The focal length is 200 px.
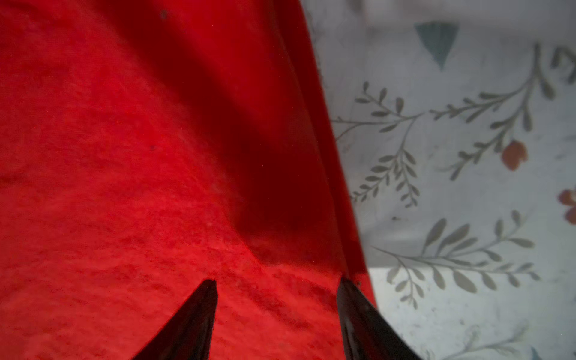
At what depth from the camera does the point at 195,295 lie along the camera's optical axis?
77 mm

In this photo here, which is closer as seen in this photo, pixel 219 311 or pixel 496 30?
pixel 496 30

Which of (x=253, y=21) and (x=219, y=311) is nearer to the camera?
(x=253, y=21)

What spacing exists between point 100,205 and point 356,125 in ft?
0.461

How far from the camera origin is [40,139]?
0.344 ft

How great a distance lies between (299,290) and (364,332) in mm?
42

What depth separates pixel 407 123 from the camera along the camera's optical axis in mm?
81

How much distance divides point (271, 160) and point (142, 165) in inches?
2.57

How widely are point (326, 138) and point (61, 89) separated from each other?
0.123m

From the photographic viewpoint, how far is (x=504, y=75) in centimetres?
7.1

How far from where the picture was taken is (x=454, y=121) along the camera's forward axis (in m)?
0.078

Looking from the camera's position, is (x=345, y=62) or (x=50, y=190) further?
(x=50, y=190)

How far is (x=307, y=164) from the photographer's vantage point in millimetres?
90

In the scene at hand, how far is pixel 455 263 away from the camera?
0.093 meters

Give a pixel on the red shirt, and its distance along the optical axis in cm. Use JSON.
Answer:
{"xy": [108, 186], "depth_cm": 10.8}

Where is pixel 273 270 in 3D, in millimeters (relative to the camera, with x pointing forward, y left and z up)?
(107, 2, -47)

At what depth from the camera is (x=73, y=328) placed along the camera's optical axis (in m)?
0.157

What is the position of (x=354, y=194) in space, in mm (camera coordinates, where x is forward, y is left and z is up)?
(93, -35, -8)
